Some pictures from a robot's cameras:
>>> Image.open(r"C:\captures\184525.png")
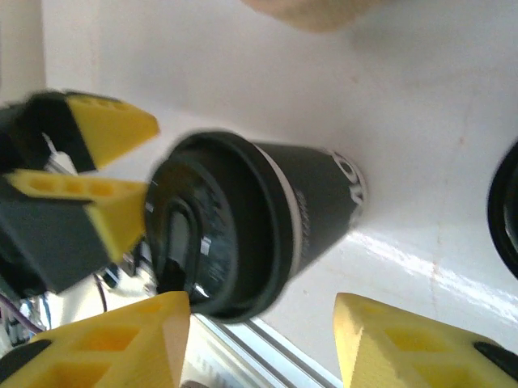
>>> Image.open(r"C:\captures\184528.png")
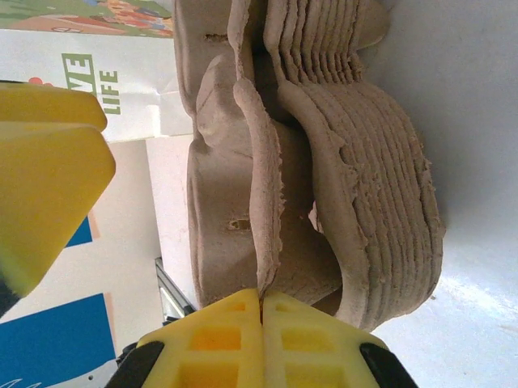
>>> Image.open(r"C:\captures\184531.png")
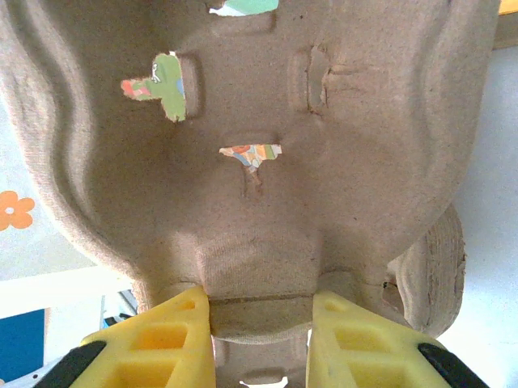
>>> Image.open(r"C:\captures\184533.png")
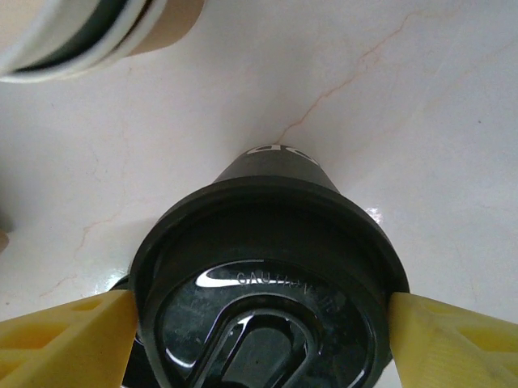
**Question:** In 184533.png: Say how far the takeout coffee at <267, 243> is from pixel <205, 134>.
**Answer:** Approximately 13.2 cm.

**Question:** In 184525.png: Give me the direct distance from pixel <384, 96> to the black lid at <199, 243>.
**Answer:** Looks like 14.2 cm.

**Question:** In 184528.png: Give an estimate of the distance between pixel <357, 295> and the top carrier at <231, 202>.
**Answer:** Around 8.9 cm.

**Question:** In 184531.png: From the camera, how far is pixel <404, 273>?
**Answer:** Roughly 16.8 cm from the viewpoint.

